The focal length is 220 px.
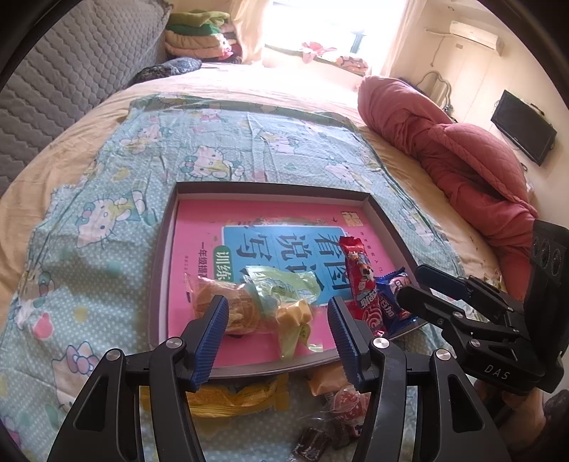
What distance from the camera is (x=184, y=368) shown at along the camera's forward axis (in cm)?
6.6

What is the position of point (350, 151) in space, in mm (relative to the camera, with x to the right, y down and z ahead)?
(182, -239, 517)

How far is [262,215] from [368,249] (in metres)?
0.155

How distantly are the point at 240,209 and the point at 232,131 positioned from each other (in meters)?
0.254

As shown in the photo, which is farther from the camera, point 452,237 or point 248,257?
point 452,237

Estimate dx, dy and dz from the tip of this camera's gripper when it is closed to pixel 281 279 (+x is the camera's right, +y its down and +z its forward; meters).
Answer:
(0.001, 0.000, 0.079)

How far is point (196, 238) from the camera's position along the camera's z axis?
23.6 cm

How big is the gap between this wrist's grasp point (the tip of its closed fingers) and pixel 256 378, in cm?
7.5

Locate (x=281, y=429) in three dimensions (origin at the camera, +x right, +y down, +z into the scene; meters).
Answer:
(0.001, 0.154, 0.134)

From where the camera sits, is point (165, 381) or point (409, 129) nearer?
point (165, 381)

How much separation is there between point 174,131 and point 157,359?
46.3 cm

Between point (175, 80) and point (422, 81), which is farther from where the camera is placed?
point (422, 81)

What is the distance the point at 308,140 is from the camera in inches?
19.11

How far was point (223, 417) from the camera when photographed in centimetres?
11.8

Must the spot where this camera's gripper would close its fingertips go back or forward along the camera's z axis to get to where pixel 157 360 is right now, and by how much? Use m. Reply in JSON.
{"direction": "back", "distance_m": 0.068}

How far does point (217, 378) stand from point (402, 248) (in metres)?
0.276

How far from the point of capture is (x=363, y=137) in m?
0.619

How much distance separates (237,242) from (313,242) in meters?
0.094

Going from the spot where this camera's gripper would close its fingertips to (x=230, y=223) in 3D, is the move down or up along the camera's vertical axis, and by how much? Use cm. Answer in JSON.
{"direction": "up", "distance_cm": 6.0}

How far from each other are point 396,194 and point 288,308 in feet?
1.323

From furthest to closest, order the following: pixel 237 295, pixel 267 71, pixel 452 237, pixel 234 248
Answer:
1. pixel 267 71
2. pixel 452 237
3. pixel 234 248
4. pixel 237 295

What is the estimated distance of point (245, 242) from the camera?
0.820 feet

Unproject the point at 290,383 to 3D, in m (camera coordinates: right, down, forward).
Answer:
(0.009, 0.122, 0.163)

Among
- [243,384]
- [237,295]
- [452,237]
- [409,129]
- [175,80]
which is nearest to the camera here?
[243,384]

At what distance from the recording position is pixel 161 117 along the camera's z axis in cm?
41.6

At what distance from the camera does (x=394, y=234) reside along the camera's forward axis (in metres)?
0.292

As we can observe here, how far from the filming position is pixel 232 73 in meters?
0.926
